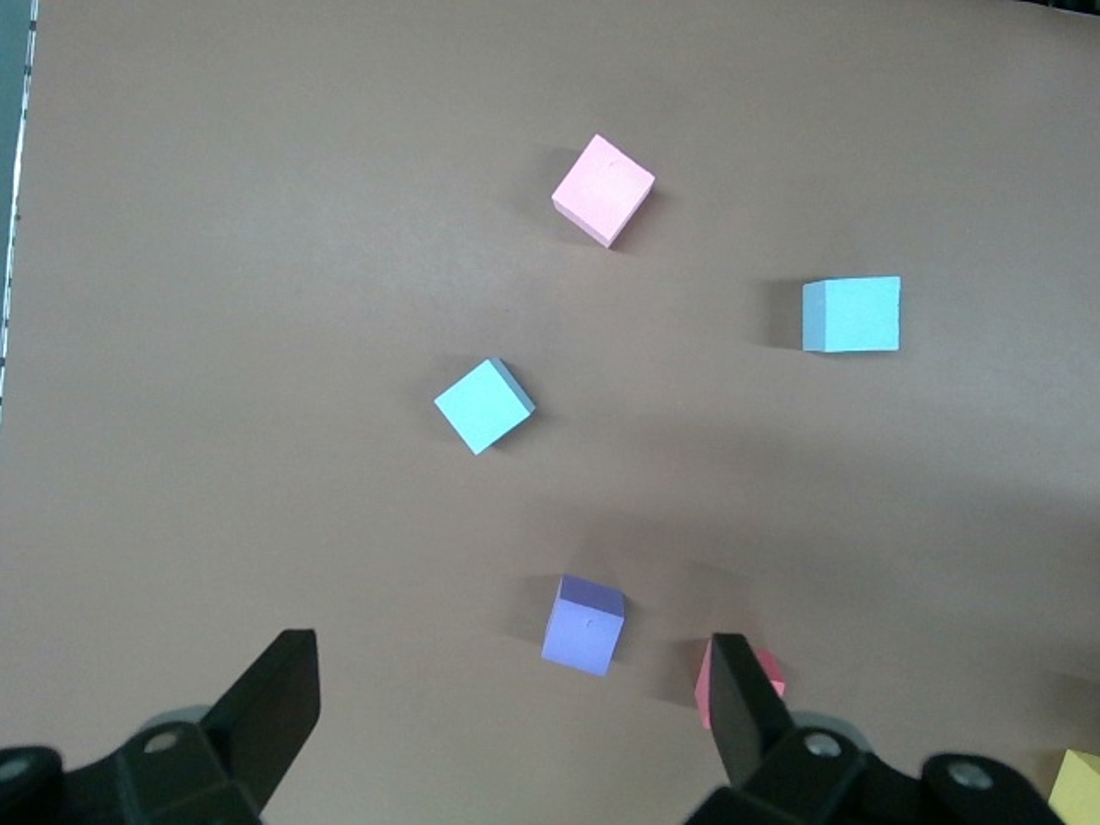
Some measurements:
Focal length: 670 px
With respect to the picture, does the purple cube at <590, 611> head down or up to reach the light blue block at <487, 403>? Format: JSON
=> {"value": "up"}
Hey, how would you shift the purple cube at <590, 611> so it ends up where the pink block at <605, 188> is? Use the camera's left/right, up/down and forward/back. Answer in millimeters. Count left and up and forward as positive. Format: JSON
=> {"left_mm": -10, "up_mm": 360, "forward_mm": -47}
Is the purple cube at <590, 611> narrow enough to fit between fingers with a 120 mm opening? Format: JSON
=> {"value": true}
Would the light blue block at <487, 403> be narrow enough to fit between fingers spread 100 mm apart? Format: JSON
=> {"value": true}
